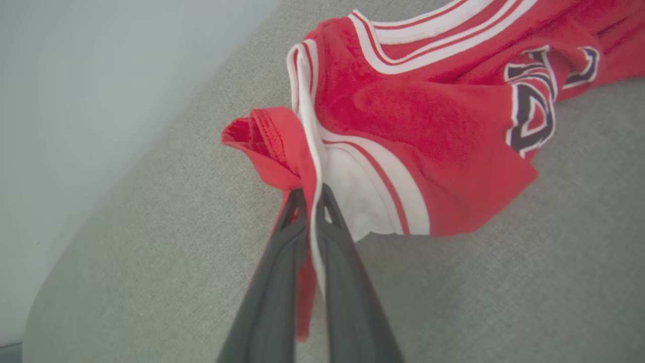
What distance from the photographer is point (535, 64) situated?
0.457 feet

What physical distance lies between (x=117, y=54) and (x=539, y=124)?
1.594 feet

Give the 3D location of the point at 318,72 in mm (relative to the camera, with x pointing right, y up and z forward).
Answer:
(-2, 61, 149)

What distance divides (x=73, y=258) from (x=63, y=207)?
0.701 feet

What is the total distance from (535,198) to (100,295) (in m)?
0.39

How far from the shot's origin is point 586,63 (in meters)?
0.13

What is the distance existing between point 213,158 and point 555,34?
27.8cm

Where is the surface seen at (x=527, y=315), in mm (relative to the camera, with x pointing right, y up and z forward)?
(117, -81, 133)

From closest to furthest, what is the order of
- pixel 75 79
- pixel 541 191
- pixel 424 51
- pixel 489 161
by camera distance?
pixel 489 161, pixel 541 191, pixel 424 51, pixel 75 79

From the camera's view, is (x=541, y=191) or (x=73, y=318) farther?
(x=73, y=318)

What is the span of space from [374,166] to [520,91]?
78 millimetres

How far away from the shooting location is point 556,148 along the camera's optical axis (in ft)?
0.48

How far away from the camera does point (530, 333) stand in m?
0.13

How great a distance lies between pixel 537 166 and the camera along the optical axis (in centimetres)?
14.8

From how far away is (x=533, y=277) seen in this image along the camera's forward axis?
0.447 feet

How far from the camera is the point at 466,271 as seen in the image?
14.6 cm

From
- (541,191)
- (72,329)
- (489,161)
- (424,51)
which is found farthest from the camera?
(72,329)

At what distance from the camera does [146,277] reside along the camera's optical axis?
22.5 cm

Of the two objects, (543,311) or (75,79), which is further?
(75,79)

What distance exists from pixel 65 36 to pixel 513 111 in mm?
479

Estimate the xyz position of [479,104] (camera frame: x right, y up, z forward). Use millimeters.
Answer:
(80, 36, 123)

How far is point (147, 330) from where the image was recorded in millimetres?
208
